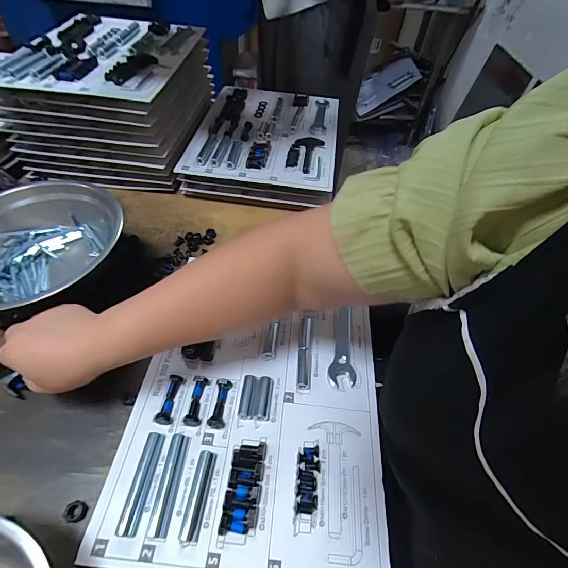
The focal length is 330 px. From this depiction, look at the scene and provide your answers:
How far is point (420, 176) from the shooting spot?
21.9cm

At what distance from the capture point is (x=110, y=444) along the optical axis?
1.166 ft

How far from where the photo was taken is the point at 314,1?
28.25 inches

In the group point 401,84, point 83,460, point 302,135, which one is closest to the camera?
point 83,460

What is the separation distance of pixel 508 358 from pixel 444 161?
132 millimetres

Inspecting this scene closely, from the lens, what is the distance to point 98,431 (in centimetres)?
36.4

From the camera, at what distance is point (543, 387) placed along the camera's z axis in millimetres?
193

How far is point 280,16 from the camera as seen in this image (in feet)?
2.515

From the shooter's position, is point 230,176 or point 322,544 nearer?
point 322,544

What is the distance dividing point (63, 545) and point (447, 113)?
231.2 cm

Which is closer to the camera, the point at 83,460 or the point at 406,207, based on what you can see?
the point at 406,207

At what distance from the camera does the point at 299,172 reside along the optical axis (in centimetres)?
59.7

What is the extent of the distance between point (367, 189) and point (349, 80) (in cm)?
83.2

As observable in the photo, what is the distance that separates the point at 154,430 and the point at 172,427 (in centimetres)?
1.8

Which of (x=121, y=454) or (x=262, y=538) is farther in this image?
(x=121, y=454)

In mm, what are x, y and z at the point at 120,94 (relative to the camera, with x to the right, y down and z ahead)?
(-248, -288, 502)

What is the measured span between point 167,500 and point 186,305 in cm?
19.3

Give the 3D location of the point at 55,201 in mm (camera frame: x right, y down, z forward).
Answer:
(-315, -113, 457)

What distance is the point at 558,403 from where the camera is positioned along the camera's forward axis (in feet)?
0.614

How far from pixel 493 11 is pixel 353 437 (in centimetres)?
201.7

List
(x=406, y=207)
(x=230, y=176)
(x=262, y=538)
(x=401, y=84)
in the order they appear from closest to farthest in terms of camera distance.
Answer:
1. (x=406, y=207)
2. (x=262, y=538)
3. (x=230, y=176)
4. (x=401, y=84)

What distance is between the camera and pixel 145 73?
1.837 feet

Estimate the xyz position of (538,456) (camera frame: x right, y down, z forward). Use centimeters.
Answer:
(14.2, 9.6, 18.4)
